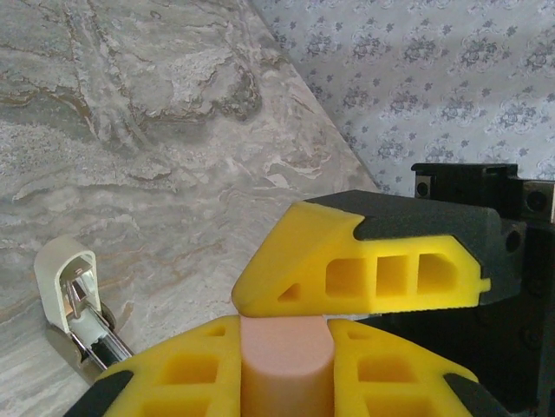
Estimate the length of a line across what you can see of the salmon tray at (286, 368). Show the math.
Real size ~ 1.8 cm
Edge pixels: (242, 366), (333, 366)
Size in the image = 333 - 242 = 91 px
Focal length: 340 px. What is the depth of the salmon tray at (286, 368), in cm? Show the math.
Depth = focal length * real size / size in the image = 340 * 1.8 / 91 = 6.7 cm
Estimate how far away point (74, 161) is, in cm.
25.1
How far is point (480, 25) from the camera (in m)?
0.483
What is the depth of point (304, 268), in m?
0.086
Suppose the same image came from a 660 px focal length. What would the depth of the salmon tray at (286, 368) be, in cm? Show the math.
Depth = focal length * real size / size in the image = 660 * 1.8 / 91 = 13.1 cm
